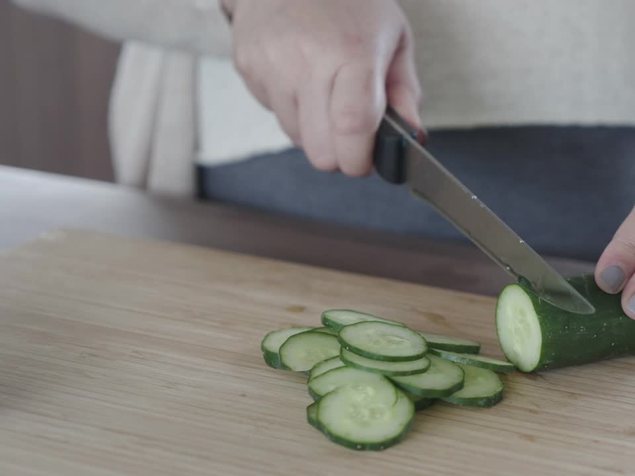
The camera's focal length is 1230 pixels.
depth of the point at (190, 176) = 36.8 inches
depth at the knife = 26.3 inches
farther from lens, the point at (211, 127) or the point at (61, 288) = The point at (211, 127)
distance from camera to the point at (548, 45) = 34.1 inches
the cucumber at pixel (578, 332) z-depth = 25.3 inches
distance the cucumber at pixel (578, 332) to the knife at pixel (466, 213) = 3.5 inches
